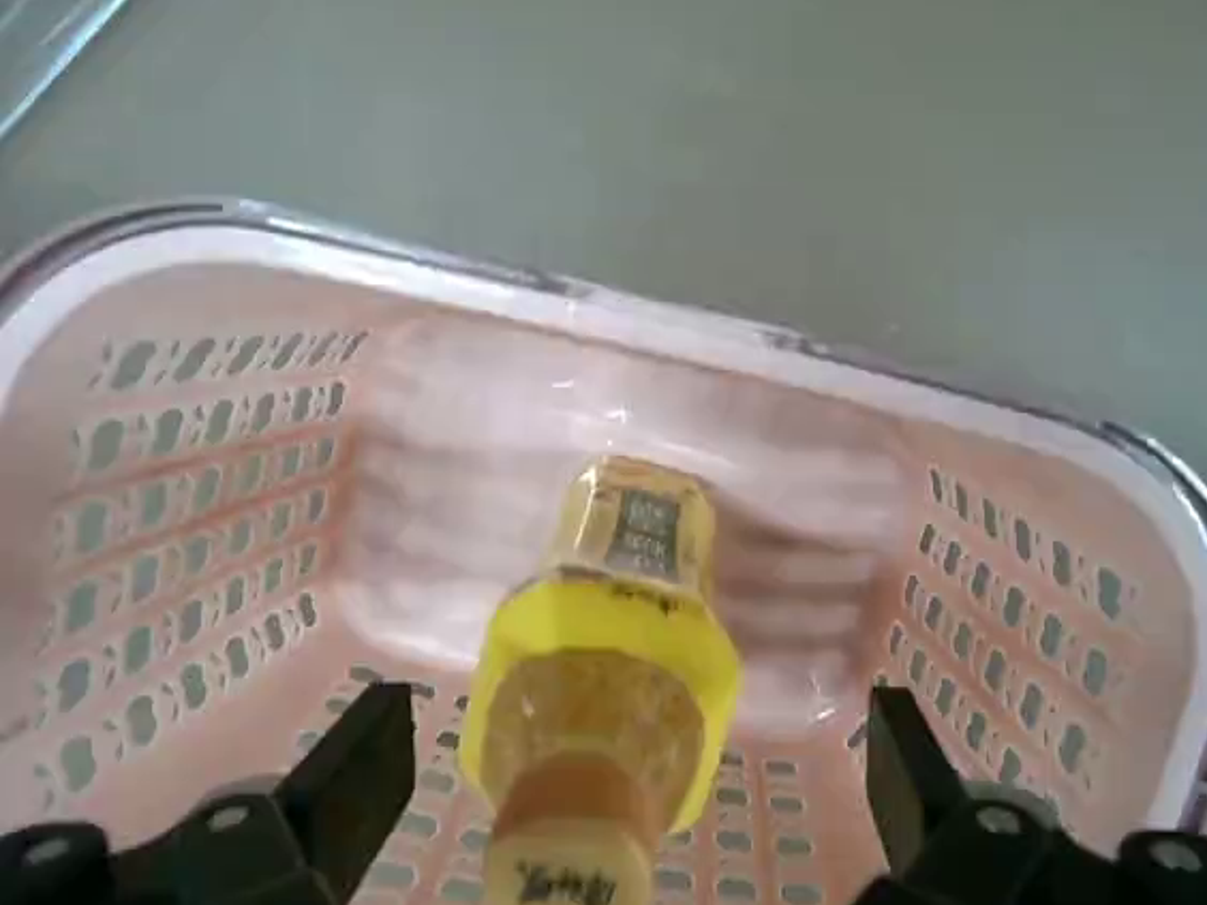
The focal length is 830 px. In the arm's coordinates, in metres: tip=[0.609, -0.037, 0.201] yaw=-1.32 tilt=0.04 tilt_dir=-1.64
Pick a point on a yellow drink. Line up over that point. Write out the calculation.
Yellow drink: at (600, 689)
Where the gripper would land: (647, 655)
Error right in the image ≈ -0.009 m
Error up in the image ≈ -0.005 m
Image right, in the arm's axes = (cos(yaw), sin(yaw)) = (cos(-1.32), sin(-1.32)) = (0.248, -0.969)
Image up, in the arm's axes = (-sin(yaw), cos(yaw)) = (0.969, 0.248)
Move = error right · image right + error up · image up = -0.009 · (0.248, -0.969) + (-0.005) · (0.969, 0.248) = (-0.007, 0.007) m
New position = tip + move = (0.609, -0.037) + (-0.007, 0.007) = (0.602, -0.030) m
Distance to move = √((-0.007)² + 0.007²) = 0.010 m
Lined up before moving (within 0.02 m)? 0.010 < 0.02, so yes
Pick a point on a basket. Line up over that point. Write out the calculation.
Basket: at (1071, 529)
Where the gripper would land: (647, 655)
Error right in the image ≈ 0.112 m
Error up in the image ≈ 0.015 m
Image right, in the arm's axes = (cos(yaw), sin(yaw)) = (cos(-1.32), sin(-1.32)) = (0.248, -0.969)
Image up, in the arm's axes = (-sin(yaw), cos(yaw)) = (0.969, 0.248)
Move = error right · image right + error up · image up = 0.112 · (0.248, -0.969) + 0.015 · (0.969, 0.248) = (0.042, -0.105) m
New position = tip + move = (0.609, -0.037) + (0.042, -0.105) = (0.651, -0.142) m
Distance to move = √(0.042² + (-0.105)²) = 0.113 m
Lined up before moving (within 0.02 m)? 0.113 ≥ 0.02, so no
